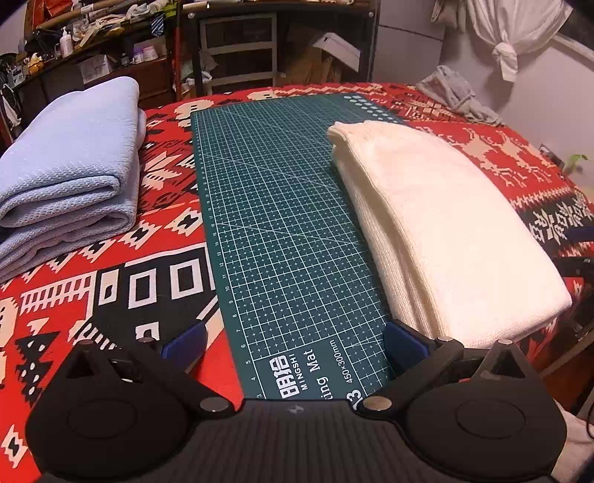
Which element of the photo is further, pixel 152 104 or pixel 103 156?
pixel 152 104

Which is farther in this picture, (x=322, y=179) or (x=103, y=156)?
(x=322, y=179)

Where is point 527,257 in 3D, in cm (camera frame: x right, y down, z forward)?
(16.2, -0.1, 14.4)

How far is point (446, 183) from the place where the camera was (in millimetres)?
183

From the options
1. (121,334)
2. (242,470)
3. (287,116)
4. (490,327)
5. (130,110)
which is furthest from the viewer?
(287,116)

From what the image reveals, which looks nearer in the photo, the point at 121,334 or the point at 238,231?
the point at 121,334

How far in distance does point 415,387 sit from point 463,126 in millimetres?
493

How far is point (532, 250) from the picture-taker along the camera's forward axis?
0.148 m

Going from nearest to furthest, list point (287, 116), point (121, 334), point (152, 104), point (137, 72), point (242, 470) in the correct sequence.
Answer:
point (242, 470) < point (121, 334) < point (287, 116) < point (137, 72) < point (152, 104)

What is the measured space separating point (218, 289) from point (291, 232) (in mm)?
69

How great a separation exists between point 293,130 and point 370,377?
288 mm

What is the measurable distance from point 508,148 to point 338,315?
17.96 inches

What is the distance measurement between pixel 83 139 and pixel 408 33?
5.589ft

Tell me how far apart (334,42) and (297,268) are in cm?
151.0

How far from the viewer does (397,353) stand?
12.8 cm

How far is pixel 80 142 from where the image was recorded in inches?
7.00

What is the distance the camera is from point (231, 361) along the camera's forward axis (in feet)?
0.471

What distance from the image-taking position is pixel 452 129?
363mm

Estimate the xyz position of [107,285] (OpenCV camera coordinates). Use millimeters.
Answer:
(-141, 20, 170)

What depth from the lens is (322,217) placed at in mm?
216

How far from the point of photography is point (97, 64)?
90.2 centimetres

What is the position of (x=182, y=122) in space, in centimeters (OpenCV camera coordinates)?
(-17.0, -20.3, 34.9)

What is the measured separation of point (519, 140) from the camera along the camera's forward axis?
386 mm
